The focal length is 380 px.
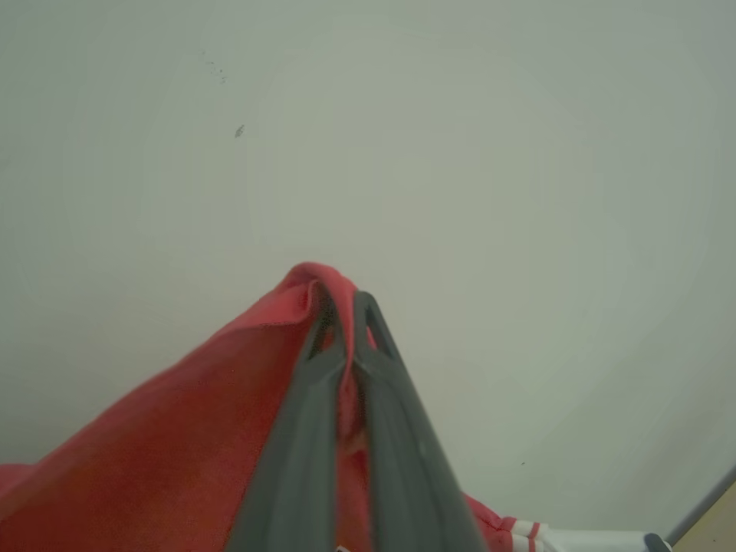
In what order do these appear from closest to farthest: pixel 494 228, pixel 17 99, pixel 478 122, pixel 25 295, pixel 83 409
pixel 17 99 → pixel 25 295 → pixel 83 409 → pixel 478 122 → pixel 494 228

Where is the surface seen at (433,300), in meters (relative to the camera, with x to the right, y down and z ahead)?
(0.073, 0.028, 0.418)

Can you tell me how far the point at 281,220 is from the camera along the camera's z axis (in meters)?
0.280

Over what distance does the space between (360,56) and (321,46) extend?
4.3 centimetres

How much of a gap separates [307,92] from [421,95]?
115 mm

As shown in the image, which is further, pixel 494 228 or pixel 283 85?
pixel 494 228

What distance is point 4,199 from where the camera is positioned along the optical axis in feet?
0.658

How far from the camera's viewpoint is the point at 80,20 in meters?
0.195

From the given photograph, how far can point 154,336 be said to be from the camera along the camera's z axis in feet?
0.861

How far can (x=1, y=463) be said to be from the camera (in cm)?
23.7

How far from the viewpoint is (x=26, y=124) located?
196 millimetres

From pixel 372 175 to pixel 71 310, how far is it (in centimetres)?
25.2

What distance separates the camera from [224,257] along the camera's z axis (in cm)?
26.8

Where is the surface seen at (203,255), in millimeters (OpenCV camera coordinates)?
(-119, -15, 262)

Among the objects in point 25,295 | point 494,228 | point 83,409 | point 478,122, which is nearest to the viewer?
point 25,295

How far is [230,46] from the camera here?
0.233 meters

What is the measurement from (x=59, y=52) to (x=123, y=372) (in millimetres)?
211

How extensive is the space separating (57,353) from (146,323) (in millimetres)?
62

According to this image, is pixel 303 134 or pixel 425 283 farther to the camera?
pixel 425 283

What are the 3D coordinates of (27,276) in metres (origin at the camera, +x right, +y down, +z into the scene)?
(-0.219, 0.000, 0.216)

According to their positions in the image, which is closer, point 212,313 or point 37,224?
point 37,224

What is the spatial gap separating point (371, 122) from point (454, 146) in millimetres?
93

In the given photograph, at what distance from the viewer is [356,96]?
0.302m
